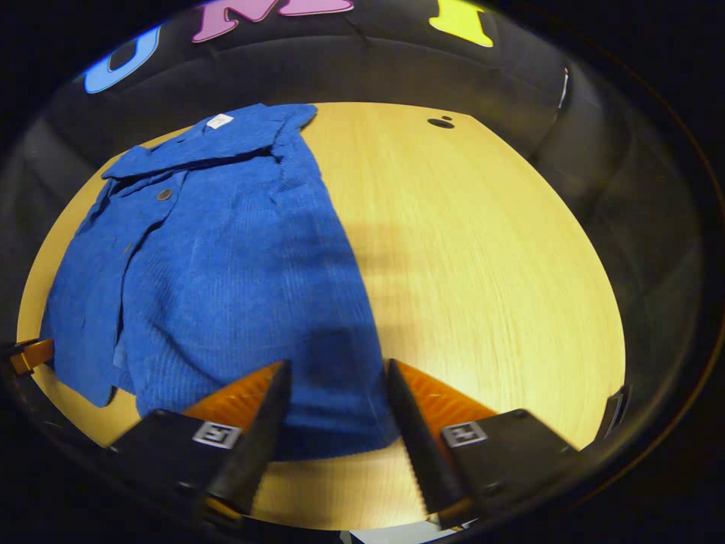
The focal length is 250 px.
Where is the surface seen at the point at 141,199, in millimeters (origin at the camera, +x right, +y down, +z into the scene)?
(-292, -117, 208)

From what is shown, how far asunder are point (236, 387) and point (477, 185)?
331mm

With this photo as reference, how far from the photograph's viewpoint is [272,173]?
0.778 feet

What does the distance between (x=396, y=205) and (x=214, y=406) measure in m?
0.230

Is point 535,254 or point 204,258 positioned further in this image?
point 535,254

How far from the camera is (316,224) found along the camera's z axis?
19.1 centimetres

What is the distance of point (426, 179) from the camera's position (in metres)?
0.260

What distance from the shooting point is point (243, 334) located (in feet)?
0.456

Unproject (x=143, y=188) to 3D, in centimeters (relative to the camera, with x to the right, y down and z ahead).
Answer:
(-31.8, -14.9, 22.6)

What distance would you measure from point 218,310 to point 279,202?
0.123m

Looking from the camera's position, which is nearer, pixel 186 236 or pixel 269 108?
pixel 186 236

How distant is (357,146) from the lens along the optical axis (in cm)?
29.8

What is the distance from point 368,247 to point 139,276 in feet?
0.652

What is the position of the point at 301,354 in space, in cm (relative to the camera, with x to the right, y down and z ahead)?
(-3.7, 5.8, 13.8)

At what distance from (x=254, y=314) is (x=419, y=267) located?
0.129 m

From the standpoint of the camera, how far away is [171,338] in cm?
12.1

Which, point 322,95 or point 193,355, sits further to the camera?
point 322,95

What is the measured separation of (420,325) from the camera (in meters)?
0.162

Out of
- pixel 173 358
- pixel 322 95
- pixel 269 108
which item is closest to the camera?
pixel 173 358

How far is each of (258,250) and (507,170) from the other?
38.4 cm

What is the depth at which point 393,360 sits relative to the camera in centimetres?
13.8

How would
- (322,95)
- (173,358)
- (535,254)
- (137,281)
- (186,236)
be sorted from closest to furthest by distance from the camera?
(173,358)
(137,281)
(186,236)
(535,254)
(322,95)

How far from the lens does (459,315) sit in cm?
16.8
